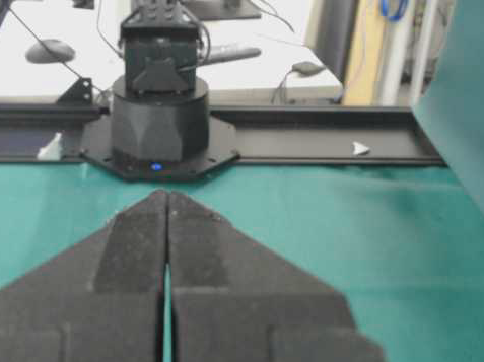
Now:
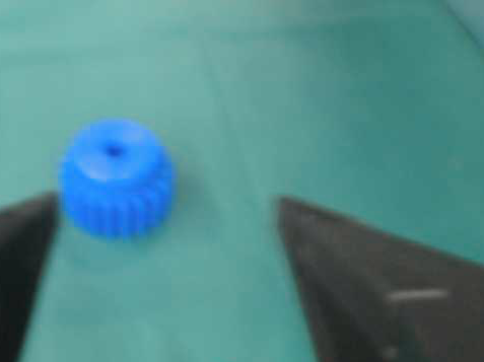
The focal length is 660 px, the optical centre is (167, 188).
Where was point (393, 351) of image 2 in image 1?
on the gripper
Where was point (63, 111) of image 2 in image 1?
hidden
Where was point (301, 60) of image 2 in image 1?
[402, 321]
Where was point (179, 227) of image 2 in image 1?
out of view
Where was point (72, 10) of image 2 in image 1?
hidden
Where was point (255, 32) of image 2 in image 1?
[360, 293]
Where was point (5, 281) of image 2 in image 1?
on the gripper
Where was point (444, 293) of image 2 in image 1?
on the gripper
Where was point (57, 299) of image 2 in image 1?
out of view
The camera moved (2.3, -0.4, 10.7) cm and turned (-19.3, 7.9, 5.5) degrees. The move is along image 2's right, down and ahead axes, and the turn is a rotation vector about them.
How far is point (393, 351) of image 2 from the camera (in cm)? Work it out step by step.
In image 1: it moves with the camera, so can't triangulate
Estimated depth ≈ 9.6 cm
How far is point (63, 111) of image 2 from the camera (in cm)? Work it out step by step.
In image 1: hidden, so can't triangulate
Estimated depth ≈ 45.6 cm
